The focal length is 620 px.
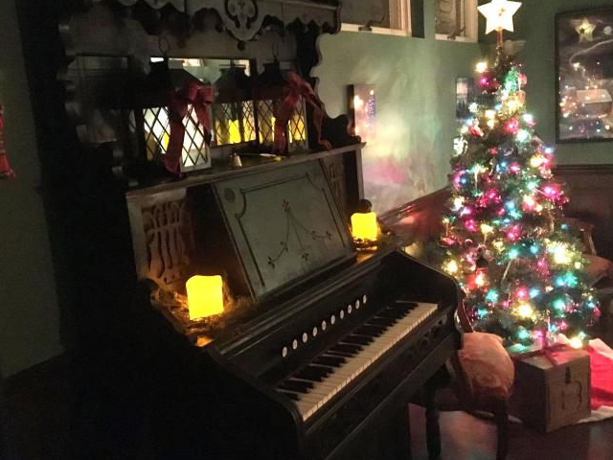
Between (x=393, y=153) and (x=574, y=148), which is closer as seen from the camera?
(x=393, y=153)

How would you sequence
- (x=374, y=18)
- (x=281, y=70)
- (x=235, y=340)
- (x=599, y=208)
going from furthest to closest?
(x=599, y=208), (x=374, y=18), (x=281, y=70), (x=235, y=340)

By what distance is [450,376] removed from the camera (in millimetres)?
2598

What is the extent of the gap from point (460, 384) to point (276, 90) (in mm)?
1451

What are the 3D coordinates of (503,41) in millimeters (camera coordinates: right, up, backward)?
(1430, 1367, -4560)

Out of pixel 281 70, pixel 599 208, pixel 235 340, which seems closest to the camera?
pixel 235 340

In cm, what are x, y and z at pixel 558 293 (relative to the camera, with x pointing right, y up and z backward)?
(151, -38, -373)

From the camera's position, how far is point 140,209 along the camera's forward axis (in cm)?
162

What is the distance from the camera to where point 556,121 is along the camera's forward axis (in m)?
4.90

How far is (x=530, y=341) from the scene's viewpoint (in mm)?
3679

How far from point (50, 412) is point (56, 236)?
19.4 inches

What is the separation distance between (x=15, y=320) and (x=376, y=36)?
2503mm

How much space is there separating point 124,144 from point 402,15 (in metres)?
2.58

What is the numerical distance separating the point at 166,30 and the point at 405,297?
140 centimetres

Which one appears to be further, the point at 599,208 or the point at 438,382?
the point at 599,208

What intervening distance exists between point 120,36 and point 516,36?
13.1ft

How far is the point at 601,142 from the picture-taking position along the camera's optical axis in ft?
15.7

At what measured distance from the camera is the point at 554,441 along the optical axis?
10.1 feet

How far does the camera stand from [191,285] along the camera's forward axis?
1.68 metres

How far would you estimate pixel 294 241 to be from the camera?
2.09 metres

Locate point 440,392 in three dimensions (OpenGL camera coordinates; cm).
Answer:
(62, -76, -290)

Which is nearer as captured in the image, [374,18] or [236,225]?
[236,225]

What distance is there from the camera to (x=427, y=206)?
13.5 feet
